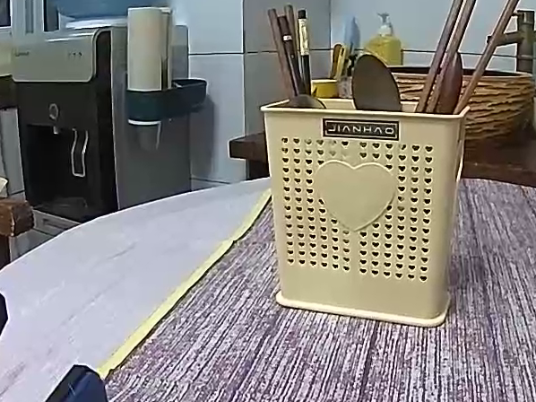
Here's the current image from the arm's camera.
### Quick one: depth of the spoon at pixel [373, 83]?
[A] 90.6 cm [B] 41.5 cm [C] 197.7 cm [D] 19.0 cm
B

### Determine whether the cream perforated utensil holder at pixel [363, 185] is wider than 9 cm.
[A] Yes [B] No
A

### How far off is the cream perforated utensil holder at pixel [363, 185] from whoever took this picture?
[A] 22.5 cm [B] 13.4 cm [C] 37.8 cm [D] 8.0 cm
C

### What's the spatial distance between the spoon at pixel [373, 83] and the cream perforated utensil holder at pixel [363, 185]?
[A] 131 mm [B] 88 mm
B

